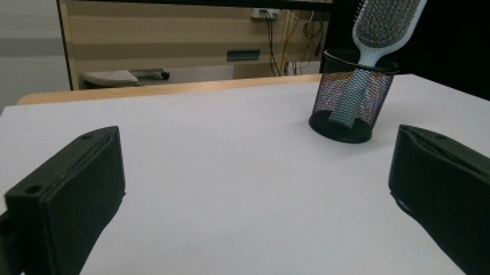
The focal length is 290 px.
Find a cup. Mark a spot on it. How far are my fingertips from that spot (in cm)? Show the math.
Where the fingertips would meet: at (251, 136), depth: about 11.2 cm
Cup: at (366, 111), depth: about 34.3 cm
Forward = object depth - fingertip depth = 34.3 - 11.2 = 23.1 cm
Right of the fingertips: about 16.0 cm
Down from the fingertips: about -1.6 cm
Straight-line distance = sqrt(forward^2 + right^2 + down^2) = sqrt(23.1^2 + 16.0^2 + (-1.6)^2) = 28.1 cm
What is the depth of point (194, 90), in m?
0.525
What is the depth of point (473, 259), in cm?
6.6
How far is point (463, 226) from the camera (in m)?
0.068
